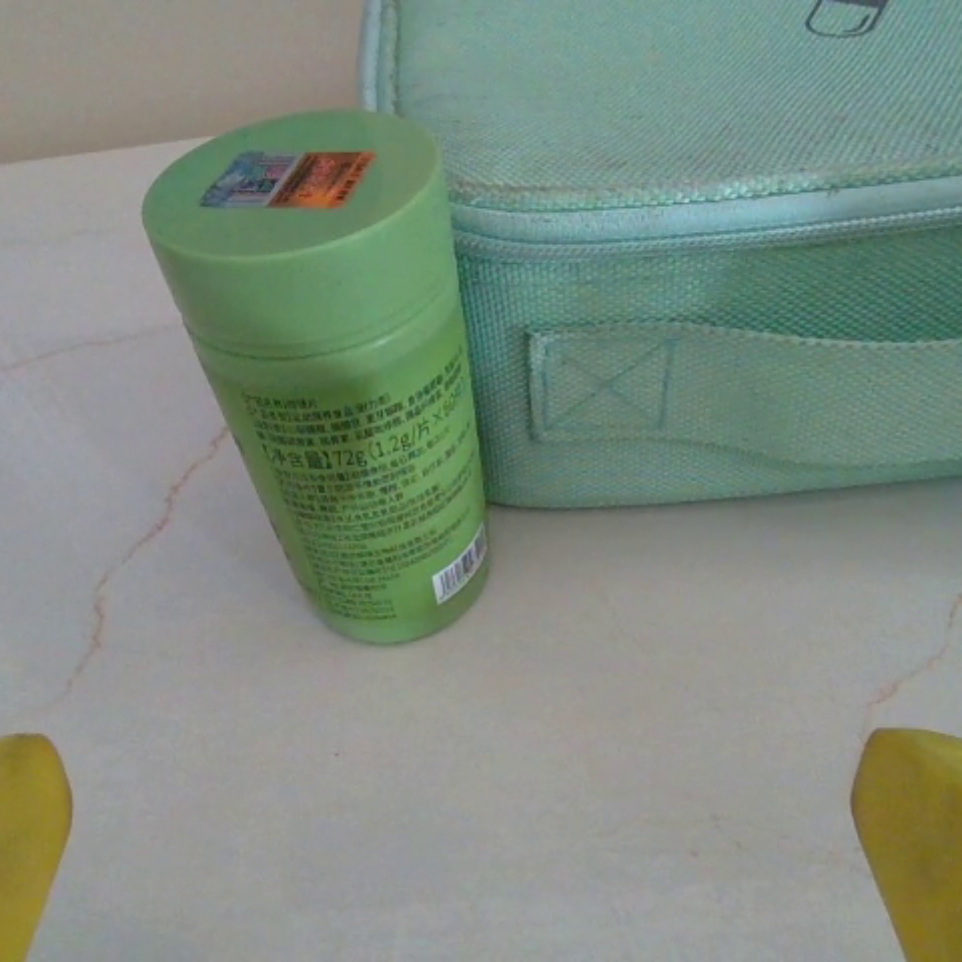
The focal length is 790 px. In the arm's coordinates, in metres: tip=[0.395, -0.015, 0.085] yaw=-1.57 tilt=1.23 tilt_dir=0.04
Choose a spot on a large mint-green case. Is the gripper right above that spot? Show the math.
Large mint-green case: at (770, 235)
Spot straight below the gripper: (496, 939)
Offset right in the image ≈ 0.060 m
Offset up in the image ≈ 0.091 m
Image right, in the arm's axes = (cos(yaw), sin(yaw)) = (cos(-1.57), sin(-1.57)) = (0.001, -1.000)
Image up, in the arm's axes = (-sin(yaw), cos(yaw)) = (1.000, 0.001)
Move = offset right · image right + offset up · image up = 0.060 · (0.001, -1.000) + 0.091 · (1.000, 0.001) = (0.091, -0.060) m
New position = tip + move = (0.395, -0.015) + (0.091, -0.060) = (0.486, -0.075) m
Distance to move = √(0.091² + (-0.060)²) = 0.109 m
Lined up (within 0.02 m)? 0.109 ≥ 0.02, so no
